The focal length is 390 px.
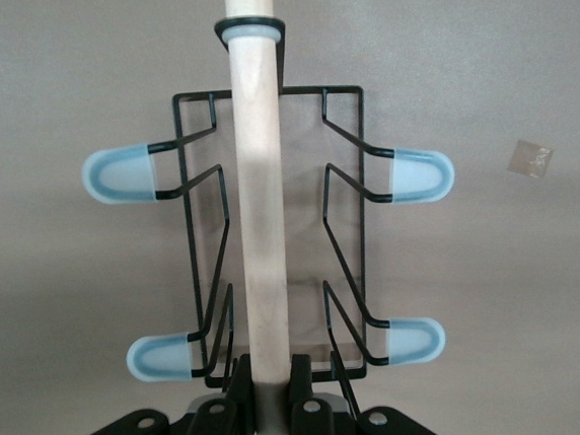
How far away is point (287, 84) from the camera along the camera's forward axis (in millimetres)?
281

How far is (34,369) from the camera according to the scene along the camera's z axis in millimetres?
335

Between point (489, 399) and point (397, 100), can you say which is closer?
point (397, 100)

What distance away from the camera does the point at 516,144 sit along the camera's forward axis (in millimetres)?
288

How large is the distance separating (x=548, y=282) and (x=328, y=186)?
7.79 inches

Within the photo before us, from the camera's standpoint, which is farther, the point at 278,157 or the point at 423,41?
the point at 423,41

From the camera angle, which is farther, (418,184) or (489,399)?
(489,399)

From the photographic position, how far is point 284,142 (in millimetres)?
290

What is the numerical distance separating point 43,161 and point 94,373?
0.180m

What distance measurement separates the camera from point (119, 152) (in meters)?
0.140

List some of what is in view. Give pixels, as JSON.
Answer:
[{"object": "wire rack", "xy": [188, 225]}]

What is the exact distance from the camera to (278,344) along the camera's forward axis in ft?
0.425

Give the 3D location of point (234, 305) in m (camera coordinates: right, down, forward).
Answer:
(-0.045, 0.071, 0.317)

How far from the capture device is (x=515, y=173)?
0.292m

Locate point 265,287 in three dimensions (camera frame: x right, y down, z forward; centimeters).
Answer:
(-0.8, 2.2, 12.6)

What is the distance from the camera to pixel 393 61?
27.6 cm

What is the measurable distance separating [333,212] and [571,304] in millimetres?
215

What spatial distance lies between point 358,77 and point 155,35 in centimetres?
14.4
